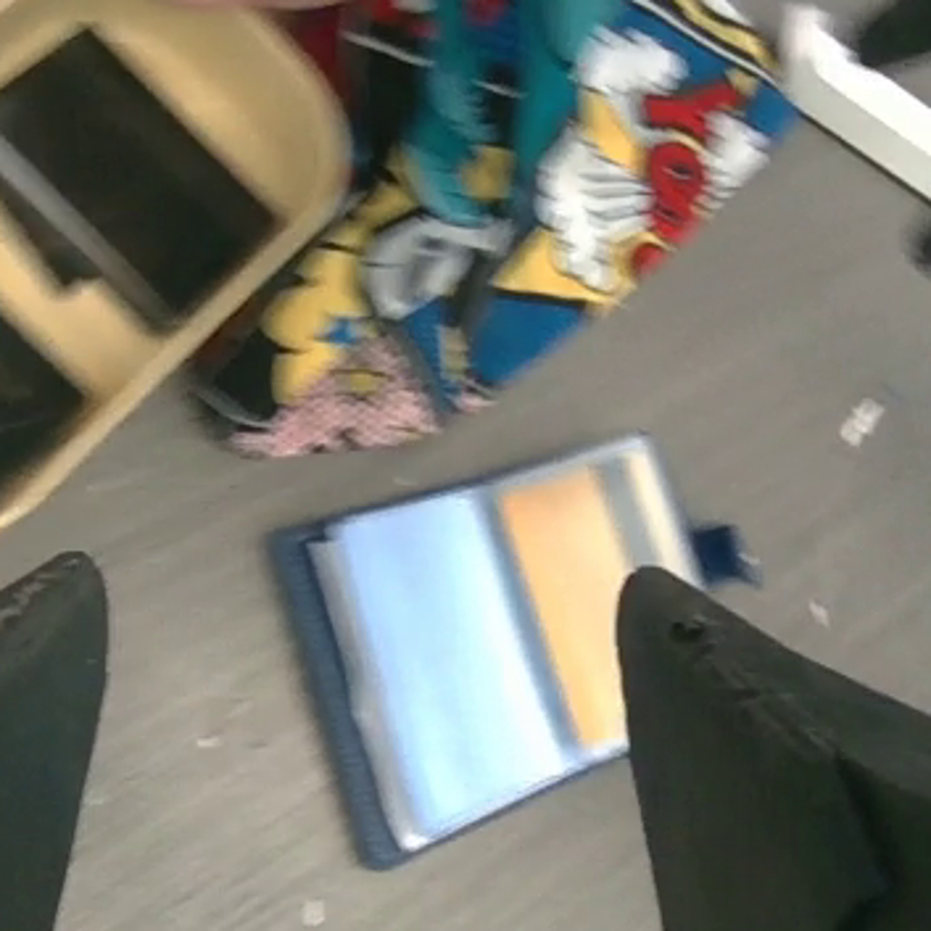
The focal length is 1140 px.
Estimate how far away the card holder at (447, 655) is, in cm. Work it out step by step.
Actual span ≈ 9.9 cm
Opposite edges: (464, 484), (554, 785)
Span in pixels = √((554 − 464)² + (785 − 484)²) = 314 px
Depth = focal length × actual span / span in pixels = 1140 × 9.9 / 314 = 35.9 cm
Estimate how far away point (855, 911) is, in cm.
7.6
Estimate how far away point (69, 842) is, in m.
0.131
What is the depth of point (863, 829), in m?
0.074
